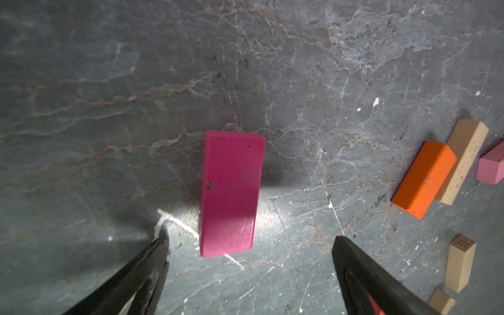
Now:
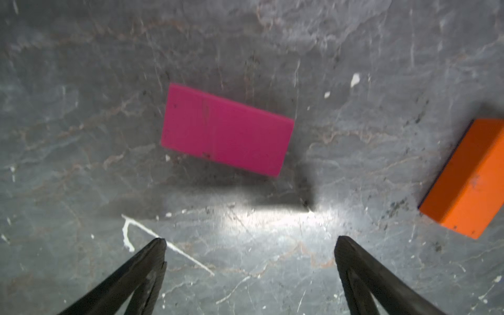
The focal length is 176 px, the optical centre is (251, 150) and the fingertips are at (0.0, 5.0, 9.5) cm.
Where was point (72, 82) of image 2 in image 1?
[133, 41]
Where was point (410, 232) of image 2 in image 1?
[383, 218]
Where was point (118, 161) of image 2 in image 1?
[170, 145]
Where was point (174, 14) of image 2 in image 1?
[265, 6]
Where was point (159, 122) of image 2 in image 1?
[227, 109]
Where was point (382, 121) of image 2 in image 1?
[384, 135]
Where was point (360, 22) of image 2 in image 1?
[386, 61]
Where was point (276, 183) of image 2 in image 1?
[312, 178]
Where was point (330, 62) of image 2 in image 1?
[365, 85]
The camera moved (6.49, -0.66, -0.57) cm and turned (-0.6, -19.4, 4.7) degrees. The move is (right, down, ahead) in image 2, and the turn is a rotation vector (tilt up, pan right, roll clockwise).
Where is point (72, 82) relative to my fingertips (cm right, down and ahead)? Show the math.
Match in image 1: (133, 41)
Lens distortion: small
With the camera's turn undone = (133, 41) rotated by (0.6, 19.4, -4.7) degrees = (198, 61)
Disparity in x = 198 - 72 = 126 px
Pixels from centre = 198 - 251 = -53 px
Depth = (focal length * move right - pixels from centre * move ahead) / disparity = (176 * 6.49 - (-53) * (-0.57)) / 126 = (1142.24 - 30.21) / 126 = 1112.03 / 126 = 8.8 cm
Right of the camera: about -9.0 cm
Down from the camera: about -3.2 cm
Offset = (right, down, depth) - fingertips = (-9.0, -3.2, 8.8) - (0.0, 5.0, 9.5) = (-9.0, -8.2, -0.7) cm
Between the fingers? no
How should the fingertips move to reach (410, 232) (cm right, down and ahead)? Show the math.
Match in image 1: (383, 218)
Lens distortion: small
With the camera's turn undone = (383, 218) rotated by (0.6, 19.4, -4.7) degrees = (522, 227)
Disparity in x = 522 - 410 = 112 px
Pixels from centre = 522 - 251 = 271 px
Depth = (focal length * move right - pixels from centre * move ahead) / disparity = (176 * 6.49 - 271 * (-0.57)) / 112 = (1142.24 - (-154.47)) / 112 = 1296.71 / 112 = 11.6 cm
Right of the camera: about 10.5 cm
Down from the camera: about 5.0 cm
Offset = (right, down, depth) - fingertips = (10.5, 5.0, 11.6) - (0.0, 5.0, 9.5) = (10.5, 0.0, 2.1) cm
Between the fingers? no
